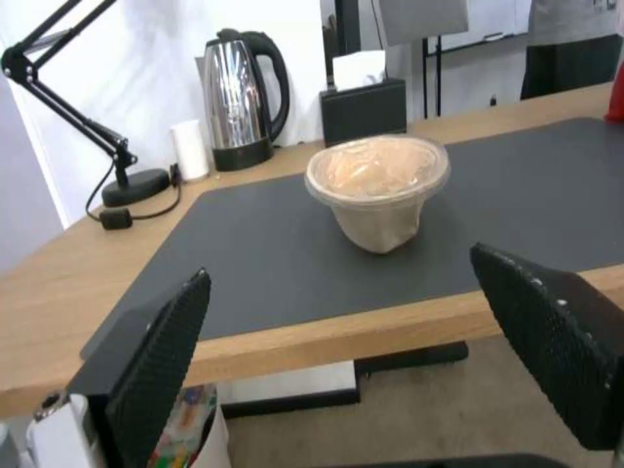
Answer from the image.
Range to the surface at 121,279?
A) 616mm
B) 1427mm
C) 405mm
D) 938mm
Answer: C)
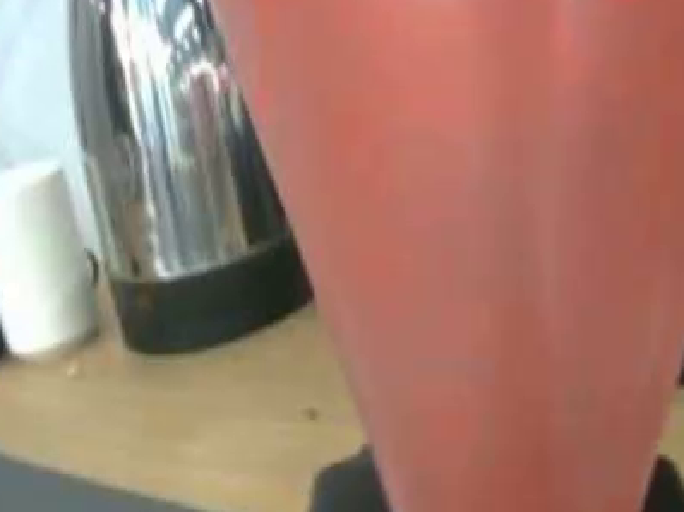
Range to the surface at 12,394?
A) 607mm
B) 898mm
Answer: A)
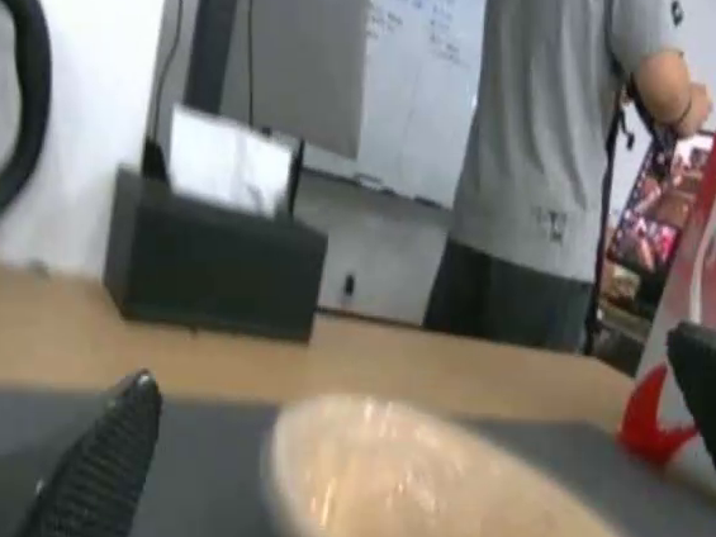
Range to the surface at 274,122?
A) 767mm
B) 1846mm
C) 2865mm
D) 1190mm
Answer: B)
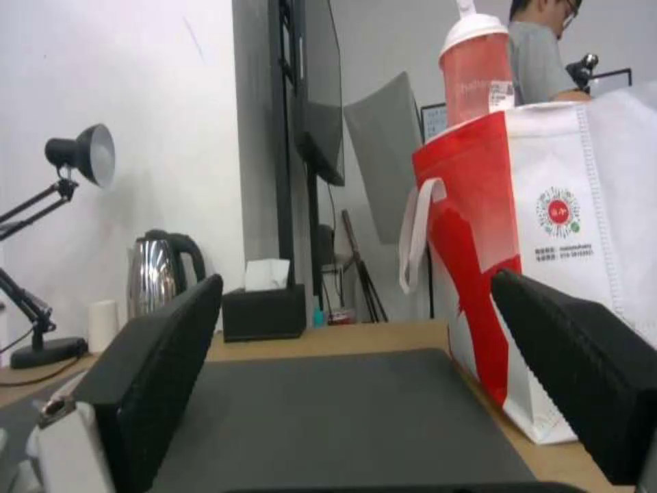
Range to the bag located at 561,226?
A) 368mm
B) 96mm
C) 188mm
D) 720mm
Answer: A)
